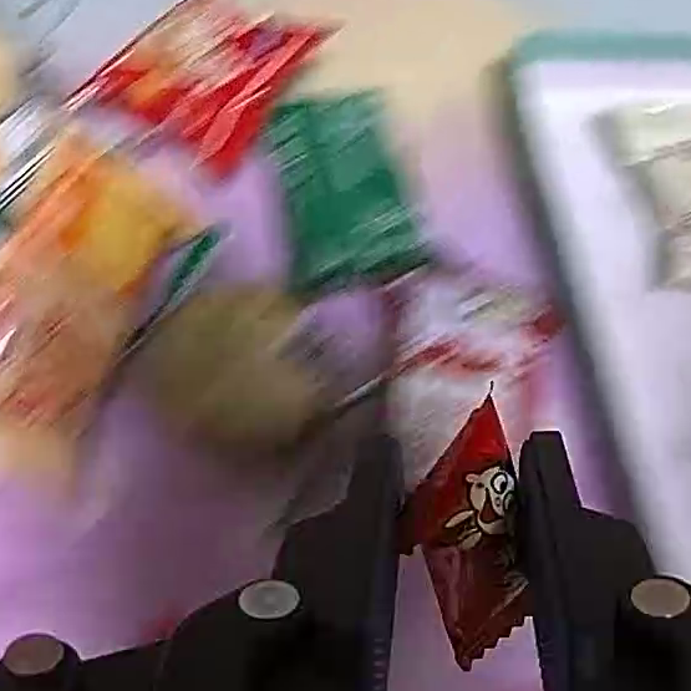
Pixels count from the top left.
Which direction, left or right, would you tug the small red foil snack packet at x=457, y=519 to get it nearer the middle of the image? left
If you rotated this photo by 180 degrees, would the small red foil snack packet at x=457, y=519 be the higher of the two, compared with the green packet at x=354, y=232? yes
